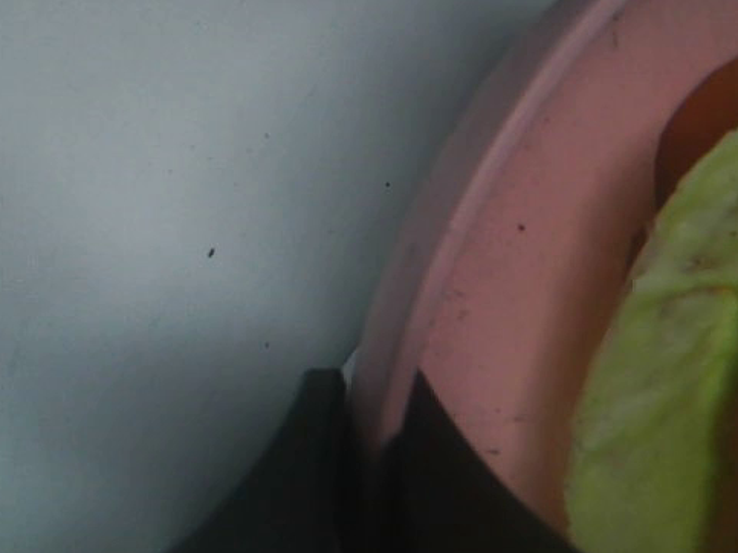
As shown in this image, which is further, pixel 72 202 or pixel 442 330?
pixel 72 202

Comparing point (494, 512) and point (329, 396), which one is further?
point (329, 396)

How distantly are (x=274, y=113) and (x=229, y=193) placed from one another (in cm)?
2.4

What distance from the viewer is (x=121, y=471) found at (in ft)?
0.687

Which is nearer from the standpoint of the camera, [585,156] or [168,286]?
[585,156]

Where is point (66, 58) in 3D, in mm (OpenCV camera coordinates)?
(-70, -50, 173)

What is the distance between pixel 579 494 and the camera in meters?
0.124

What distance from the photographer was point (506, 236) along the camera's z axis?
4.70 inches

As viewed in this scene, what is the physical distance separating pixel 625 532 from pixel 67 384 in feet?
0.451

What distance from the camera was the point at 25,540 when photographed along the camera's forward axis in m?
0.202

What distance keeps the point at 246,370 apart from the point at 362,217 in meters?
0.055

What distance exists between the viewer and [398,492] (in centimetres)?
8.8

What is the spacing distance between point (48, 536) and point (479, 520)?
0.165 metres

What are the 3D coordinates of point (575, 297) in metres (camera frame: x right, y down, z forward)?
(0.034, 0.003, 0.128)

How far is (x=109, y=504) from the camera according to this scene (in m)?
0.210

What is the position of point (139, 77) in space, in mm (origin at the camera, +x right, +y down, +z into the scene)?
(-55, -48, 181)

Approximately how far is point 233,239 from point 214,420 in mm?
53

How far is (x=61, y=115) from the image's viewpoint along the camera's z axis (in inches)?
6.93

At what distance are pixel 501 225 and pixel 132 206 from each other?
0.107 m

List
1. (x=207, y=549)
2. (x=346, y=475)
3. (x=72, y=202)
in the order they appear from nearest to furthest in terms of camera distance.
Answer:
(x=207, y=549) → (x=346, y=475) → (x=72, y=202)

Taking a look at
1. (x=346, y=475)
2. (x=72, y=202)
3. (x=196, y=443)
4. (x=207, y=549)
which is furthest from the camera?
(x=196, y=443)

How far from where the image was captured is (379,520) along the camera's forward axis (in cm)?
10.0

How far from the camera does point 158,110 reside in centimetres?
18.5
